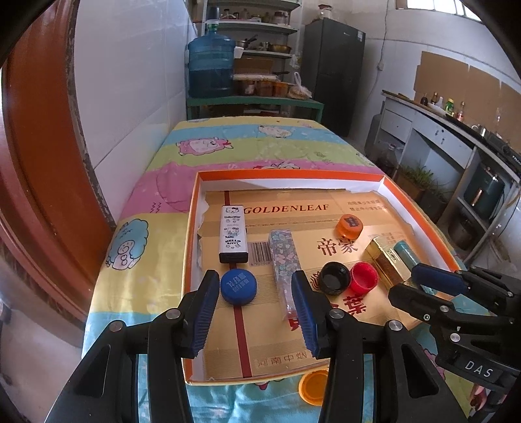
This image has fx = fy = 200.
**If this photo were flipped top-to-bottom, would the white Hello Kitty lighter at 233,233 appear to the right or left of the orange cap at 349,225?
[a] left
[b] right**
a

**Which way, right or left, should you tell someone standing in front of the camera and facing it to turn so the orange cap at 349,225 is straight ahead?
[a] right
[b] left**
b

**In the camera image, is it false that the blue cap at 238,287 isn't on the black cap at 334,278's right?
[a] yes
[b] no**
b

**If the image were flipped left-to-right, on which side of the red cap at 364,278 would the white Hello Kitty lighter at 233,233 be, left or right?
[a] right
[b] left**
a

**After applying np.flipud to the image, which would appear lower, the orange lid or the black cap at 334,278?
[a] the orange lid
[b] the black cap**
b

